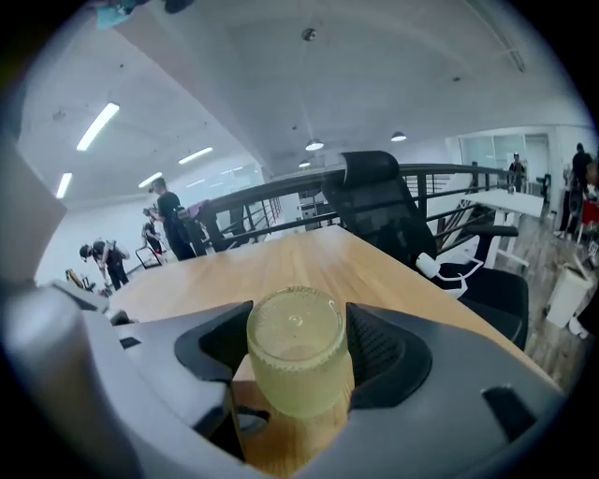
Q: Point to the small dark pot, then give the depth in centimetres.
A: No small dark pot in view, so I can't say.
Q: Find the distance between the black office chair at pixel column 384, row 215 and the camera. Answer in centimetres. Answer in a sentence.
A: Along the camera's viewing axis, the black office chair at pixel column 384, row 215 is 60.9 cm out.
